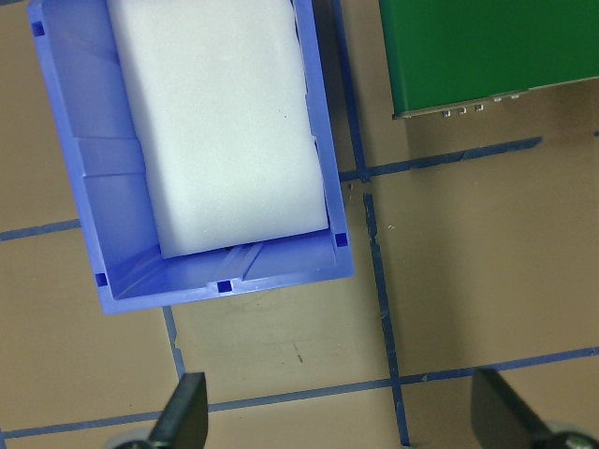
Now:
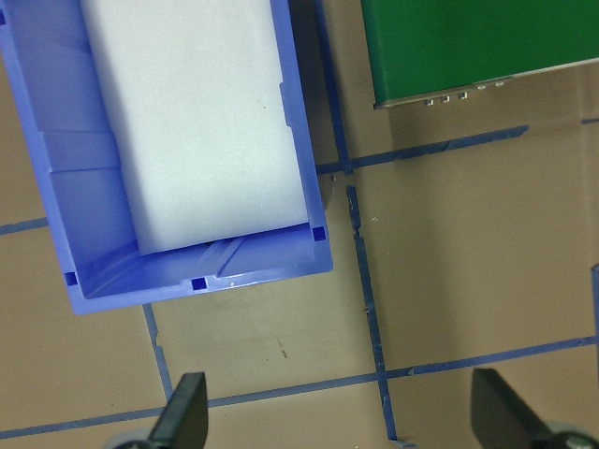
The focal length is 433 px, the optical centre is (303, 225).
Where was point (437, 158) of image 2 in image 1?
[453, 168]
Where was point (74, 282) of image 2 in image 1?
[104, 283]
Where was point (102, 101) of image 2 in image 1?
[129, 109]
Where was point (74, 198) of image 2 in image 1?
[104, 202]
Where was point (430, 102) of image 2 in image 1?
[448, 113]
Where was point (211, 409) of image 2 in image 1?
[225, 411]
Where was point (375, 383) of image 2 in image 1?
[389, 388]
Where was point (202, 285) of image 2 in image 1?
[227, 288]
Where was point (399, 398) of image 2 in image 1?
[412, 403]
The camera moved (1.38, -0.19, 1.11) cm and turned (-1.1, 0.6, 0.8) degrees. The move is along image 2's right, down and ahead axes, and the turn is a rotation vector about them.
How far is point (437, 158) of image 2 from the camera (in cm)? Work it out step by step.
In image 1: (453, 168)
Lens distortion: small
With the camera's turn undone = (453, 168) rotated by (1.1, -0.6, -0.8) degrees = (447, 158)
Parallax in x = 447 - 437 = 10 px
Pixels from centre = 447 - 303 = 144 px
Depth = (focal length · move right - pixels from centre · move ahead) / parallax = (433 · 1.38 - 144 · 1.11) / 10 = (597.54 - 159.84) / 10 = 437.7 / 10 = 43.8 cm
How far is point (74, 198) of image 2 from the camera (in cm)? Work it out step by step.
In image 1: (104, 202)
Lens distortion: small
With the camera's turn undone = (104, 202) rotated by (1.1, -0.6, -0.8) degrees = (98, 196)
Parallax in x = 98 - 74 = 24 px
Pixels from centre = 98 - 303 = -205 px
Depth = (focal length · move right - pixels from centre · move ahead) / parallax = (433 · 1.38 - (-205) · 1.11) / 24 = (597.54 - (-227.55)) / 24 = 825.09 / 24 = 34.4 cm
